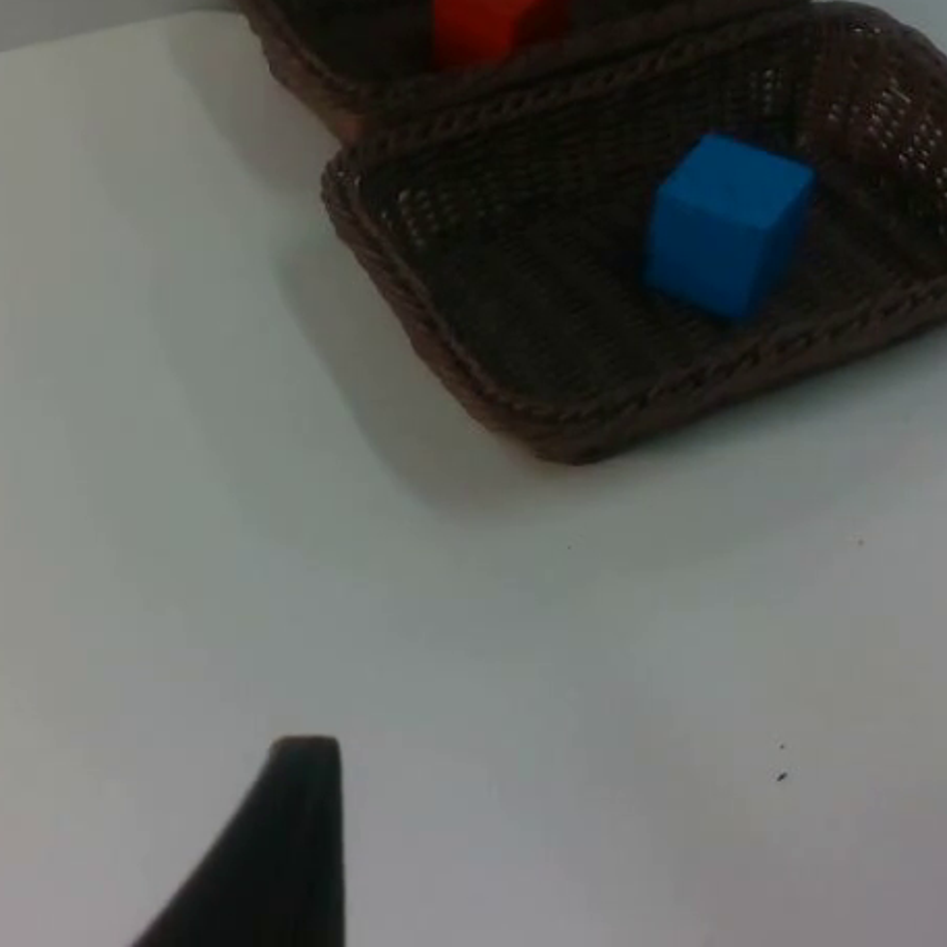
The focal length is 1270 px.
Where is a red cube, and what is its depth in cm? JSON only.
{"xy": [500, 3], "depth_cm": 62.0}
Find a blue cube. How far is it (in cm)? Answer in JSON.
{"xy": [730, 210], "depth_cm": 52.0}
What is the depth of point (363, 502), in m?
0.510
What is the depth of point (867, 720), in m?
0.442
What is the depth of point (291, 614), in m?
0.476
